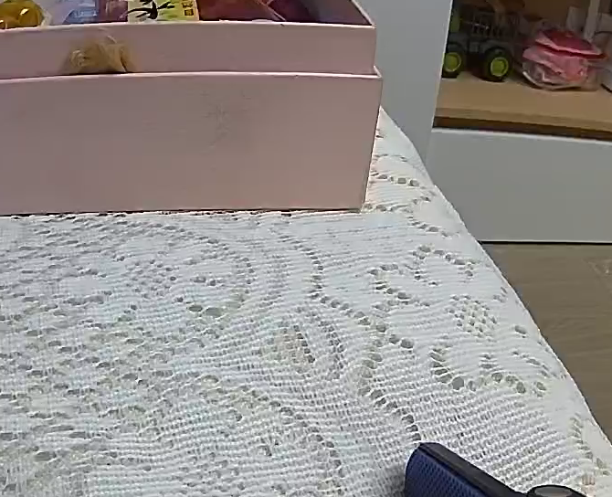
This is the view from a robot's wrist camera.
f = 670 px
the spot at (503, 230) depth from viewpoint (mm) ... 1210
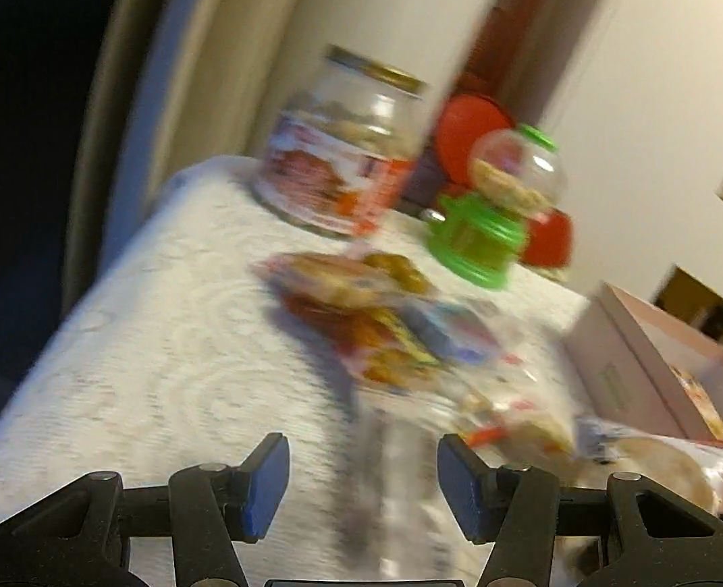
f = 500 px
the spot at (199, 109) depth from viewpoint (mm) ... 575
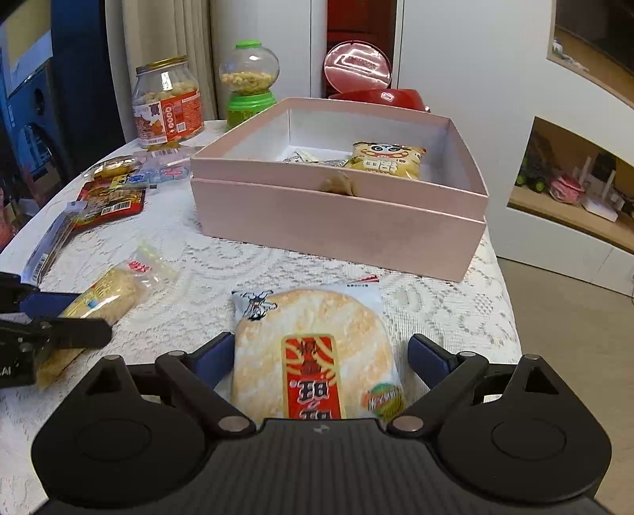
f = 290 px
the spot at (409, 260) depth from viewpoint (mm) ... 193
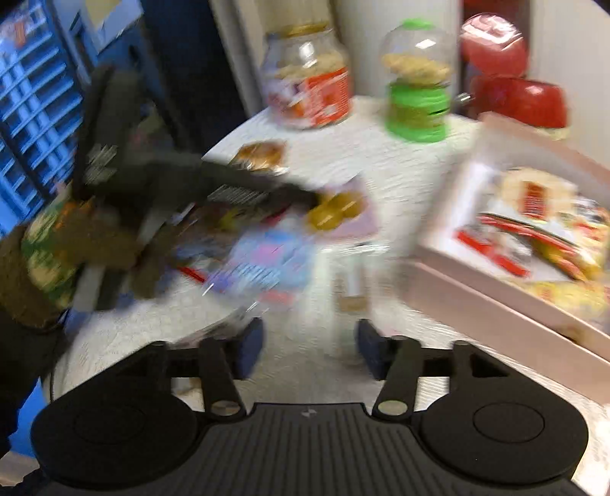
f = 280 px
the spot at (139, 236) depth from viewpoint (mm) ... 167
